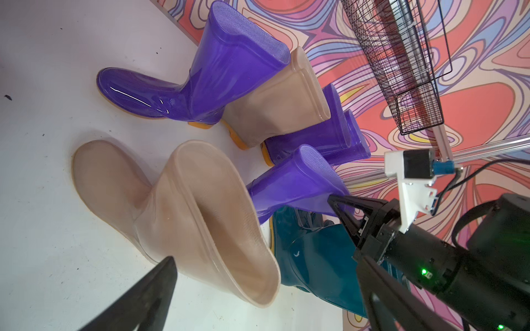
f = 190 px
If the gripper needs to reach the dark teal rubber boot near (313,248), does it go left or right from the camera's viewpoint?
Right.
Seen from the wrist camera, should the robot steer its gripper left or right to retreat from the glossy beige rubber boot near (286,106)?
Left.
